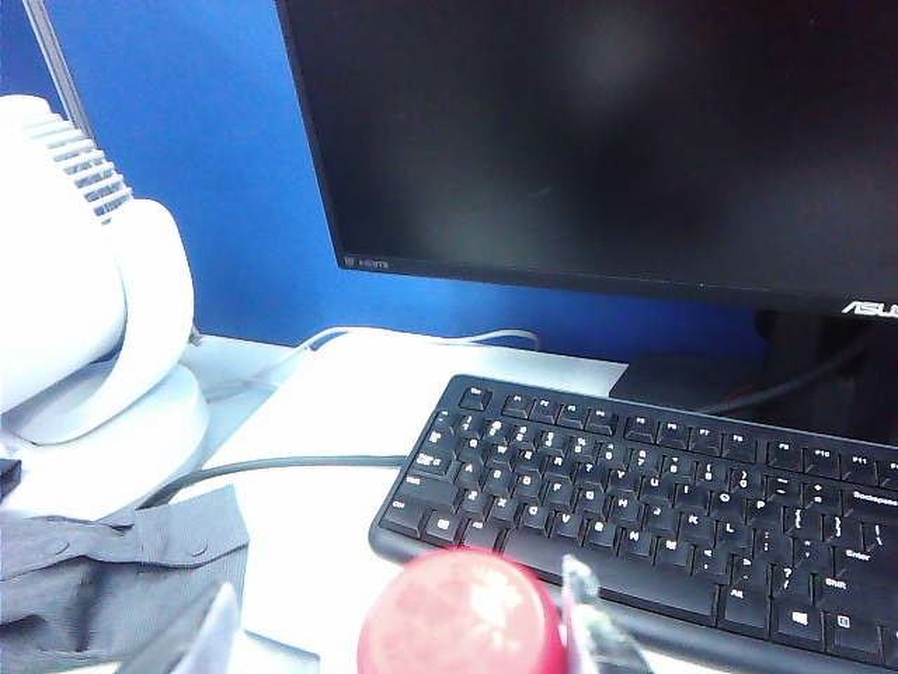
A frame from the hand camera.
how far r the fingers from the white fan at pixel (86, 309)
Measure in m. Approximately 0.419 metres
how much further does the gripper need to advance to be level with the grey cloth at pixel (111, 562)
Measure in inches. Approximately 7.0 inches
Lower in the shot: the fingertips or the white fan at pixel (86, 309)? The fingertips
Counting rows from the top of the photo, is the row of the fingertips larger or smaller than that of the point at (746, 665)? Smaller
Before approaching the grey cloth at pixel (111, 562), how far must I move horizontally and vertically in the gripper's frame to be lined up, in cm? Left 19.2 centimetres / down 22.0 centimetres
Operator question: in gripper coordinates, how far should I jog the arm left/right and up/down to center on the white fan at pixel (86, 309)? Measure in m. Left 0.248 metres / down 0.130 metres
